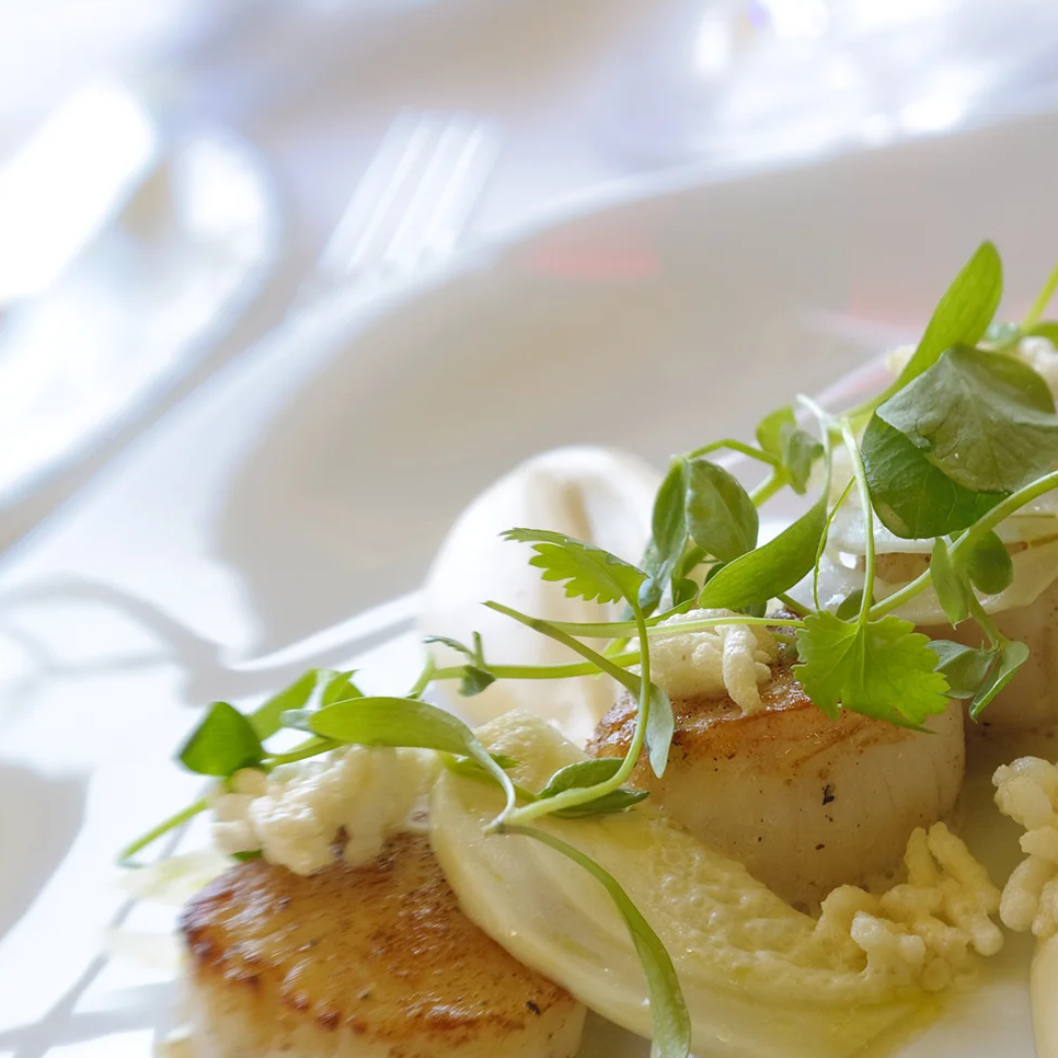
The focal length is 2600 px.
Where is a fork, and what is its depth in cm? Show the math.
Position in the image: (407, 199)
Edge pixels: (313, 300), (480, 118)
Size in pixels = sqrt((480 - 313)**2 + (300 - 118)**2) = 247 px
Physical size ~ 4.3 cm
Distance = focal length * physical size / size in pixels = 2600 * 4.3 / 247 = 45.3 cm
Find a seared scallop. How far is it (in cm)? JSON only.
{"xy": [364, 1012], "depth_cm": 28.2}
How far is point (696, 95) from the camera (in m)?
0.46
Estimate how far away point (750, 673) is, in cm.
29.1
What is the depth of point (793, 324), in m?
0.37
